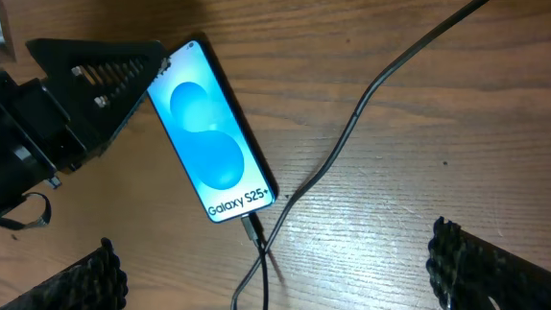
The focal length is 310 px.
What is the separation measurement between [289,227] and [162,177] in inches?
5.50

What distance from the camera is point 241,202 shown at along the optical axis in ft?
0.92

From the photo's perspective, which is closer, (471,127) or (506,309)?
(506,309)

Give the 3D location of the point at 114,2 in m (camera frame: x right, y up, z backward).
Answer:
(-0.152, 0.145, -0.285)

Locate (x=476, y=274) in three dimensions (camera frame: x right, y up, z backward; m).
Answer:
(0.051, -0.030, -0.080)

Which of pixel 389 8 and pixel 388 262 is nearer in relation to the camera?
pixel 389 8

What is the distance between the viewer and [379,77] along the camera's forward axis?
0.738ft

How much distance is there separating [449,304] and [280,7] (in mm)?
220

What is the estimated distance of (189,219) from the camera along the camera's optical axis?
31.8cm

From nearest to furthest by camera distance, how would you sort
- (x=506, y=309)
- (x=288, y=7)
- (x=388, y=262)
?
(x=506, y=309) → (x=288, y=7) → (x=388, y=262)

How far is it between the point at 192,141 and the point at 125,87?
89 mm

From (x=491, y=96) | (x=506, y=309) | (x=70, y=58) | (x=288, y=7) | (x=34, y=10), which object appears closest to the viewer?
(x=506, y=309)

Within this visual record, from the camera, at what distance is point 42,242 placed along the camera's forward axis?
41.9 centimetres

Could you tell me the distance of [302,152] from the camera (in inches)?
10.19

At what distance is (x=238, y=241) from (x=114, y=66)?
189 millimetres

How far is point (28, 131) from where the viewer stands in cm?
17.0

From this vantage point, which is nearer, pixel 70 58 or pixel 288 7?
pixel 70 58

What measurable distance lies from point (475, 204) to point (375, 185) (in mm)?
68

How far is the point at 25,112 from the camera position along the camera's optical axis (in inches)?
6.66

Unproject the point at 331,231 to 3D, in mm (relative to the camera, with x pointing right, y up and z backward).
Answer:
(48, -65, -268)

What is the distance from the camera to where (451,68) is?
0.686ft

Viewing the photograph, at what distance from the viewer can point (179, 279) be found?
345 mm

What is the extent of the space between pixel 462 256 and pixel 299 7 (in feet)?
0.67
